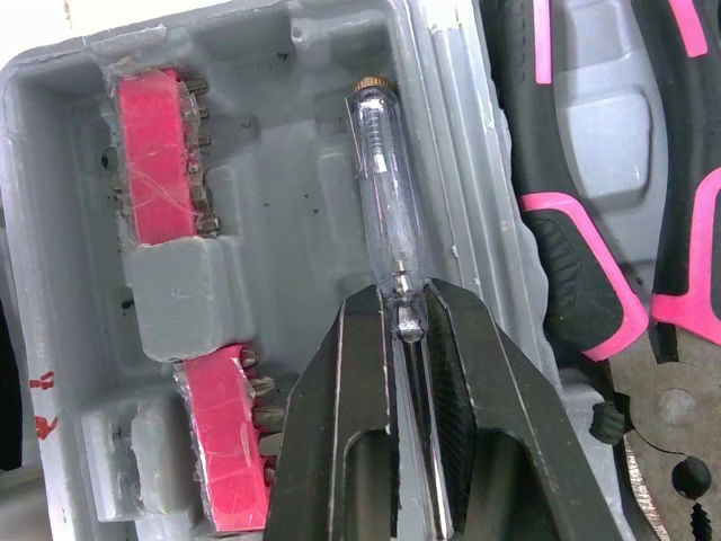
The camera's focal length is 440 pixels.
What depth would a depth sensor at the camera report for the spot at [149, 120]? Maybe 0.114m.
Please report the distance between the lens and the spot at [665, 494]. Estimated at 0.104m.
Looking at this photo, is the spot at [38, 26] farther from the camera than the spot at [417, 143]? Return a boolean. true
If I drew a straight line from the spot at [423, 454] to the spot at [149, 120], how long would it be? Best guess: 0.106m.
